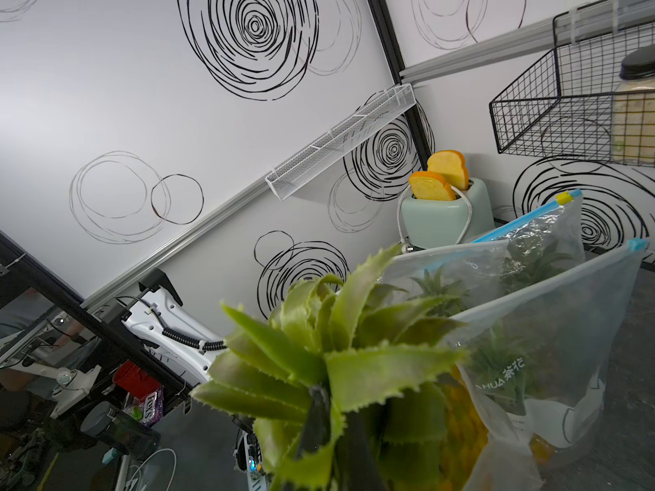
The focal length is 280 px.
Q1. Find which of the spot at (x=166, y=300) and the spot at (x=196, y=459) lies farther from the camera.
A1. spot at (x=196, y=459)

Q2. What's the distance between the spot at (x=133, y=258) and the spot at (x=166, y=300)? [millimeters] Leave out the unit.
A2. 411

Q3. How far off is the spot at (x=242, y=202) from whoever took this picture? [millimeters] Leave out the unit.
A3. 737

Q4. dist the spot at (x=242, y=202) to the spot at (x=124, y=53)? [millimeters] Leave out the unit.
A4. 370

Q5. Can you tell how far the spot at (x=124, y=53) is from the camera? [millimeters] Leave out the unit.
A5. 579

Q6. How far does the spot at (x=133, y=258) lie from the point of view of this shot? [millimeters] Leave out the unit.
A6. 703

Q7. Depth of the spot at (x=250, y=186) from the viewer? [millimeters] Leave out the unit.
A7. 734

